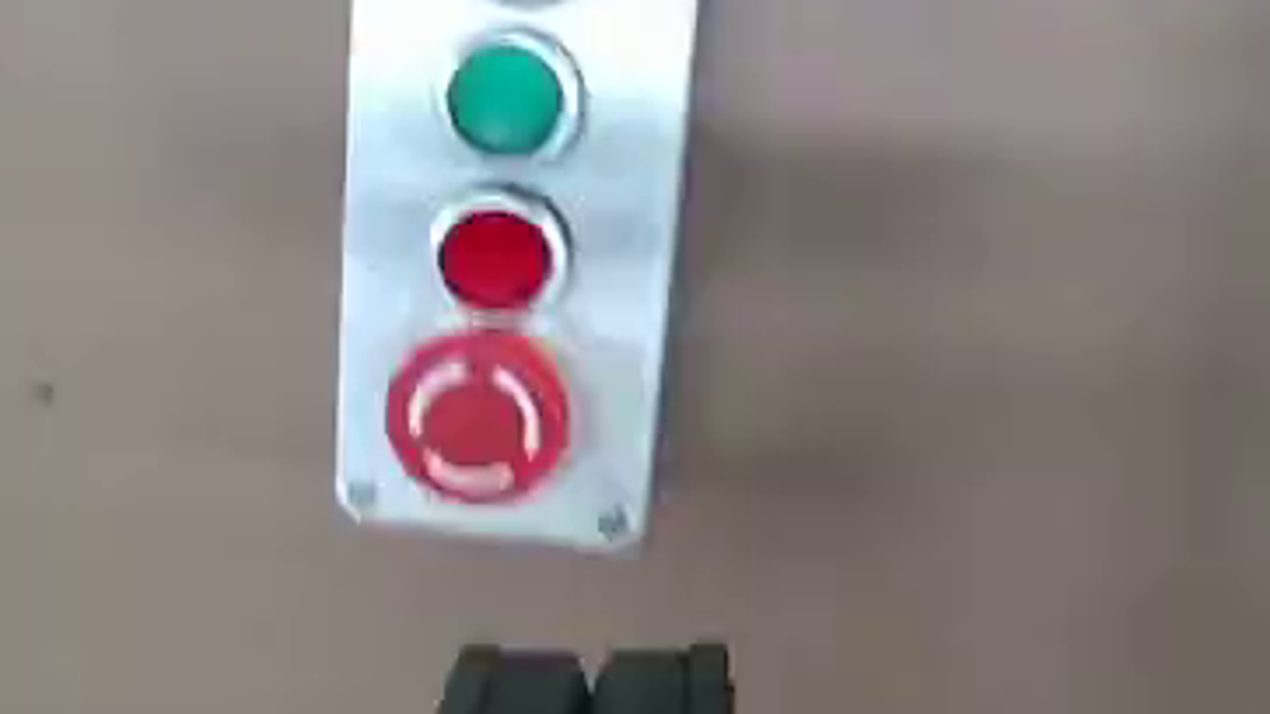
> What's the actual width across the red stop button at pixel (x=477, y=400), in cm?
3.8 centimeters or so.
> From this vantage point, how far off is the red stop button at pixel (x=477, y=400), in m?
0.284 meters or so.
